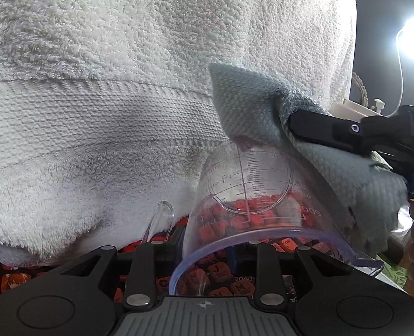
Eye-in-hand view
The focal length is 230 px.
Question: From this vantage point, how far off is pixel (175, 138) in cm?
Answer: approx. 20.2 cm

Question: From this vantage point, how far off is pixel (137, 261) in cm?
Answer: approx. 7.9 cm

Question: From this vantage point, how far off is pixel (172, 154) in cm?
Answer: approx. 20.9 cm

Question: From this vantage point, how far off is pixel (83, 101) in cm?
Answer: approx. 12.4 cm

Question: From this vantage point, how far off is pixel (135, 194) in cm?
Answer: approx. 19.6 cm

Question: From this vantage point, how far off is pixel (285, 23) in cm?
Answer: approx. 23.1 cm

